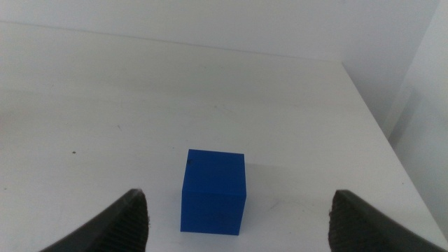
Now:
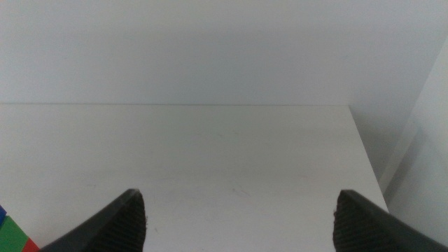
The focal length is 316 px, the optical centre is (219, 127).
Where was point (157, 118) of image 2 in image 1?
[136, 47]
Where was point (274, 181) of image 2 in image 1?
[260, 104]
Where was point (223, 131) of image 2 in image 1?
[208, 64]
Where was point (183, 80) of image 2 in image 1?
[171, 10]
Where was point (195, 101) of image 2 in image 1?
[180, 38]
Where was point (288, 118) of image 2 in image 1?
[278, 64]
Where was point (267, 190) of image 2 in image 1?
[252, 109]
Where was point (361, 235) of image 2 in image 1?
on the gripper
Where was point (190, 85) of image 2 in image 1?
[177, 17]
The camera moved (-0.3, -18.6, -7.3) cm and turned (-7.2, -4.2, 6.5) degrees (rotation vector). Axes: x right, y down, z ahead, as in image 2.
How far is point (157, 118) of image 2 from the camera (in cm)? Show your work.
In image 1: (136, 47)
Lens distortion: small
With the camera's turn undone = (136, 47) rotated by (7.2, 4.2, -6.5) degrees = (147, 14)
Parallax in y = 14 − 118 = -104 px
Pixels from centre = 14 − 127 = -113 px
Depth = (focal length × move down − pixels from centre × move ahead) ÷ parallax = (316 × (-18.6) − (-113) × (-7.3)) ÷ (-104) = (-5877.6 − 824.9) ÷ (-104) = -6702.5 ÷ (-104) = 64.4 cm
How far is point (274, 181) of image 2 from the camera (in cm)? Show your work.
In image 1: (260, 104)
Lens distortion: small
With the camera's turn undone = (260, 104) rotated by (7.2, 4.2, -6.5) degrees = (280, 57)
Parallax in y = 57 − 181 = -124 px
Pixels from centre = 57 − 127 = -70 px
Depth = (focal length × move down − pixels from centre × move ahead) ÷ parallax = (316 × (-18.6) − (-70) × (-7.3)) ÷ (-124) = (-5877.6 − 511) ÷ (-124) = -6388.6 ÷ (-124) = 51.5 cm
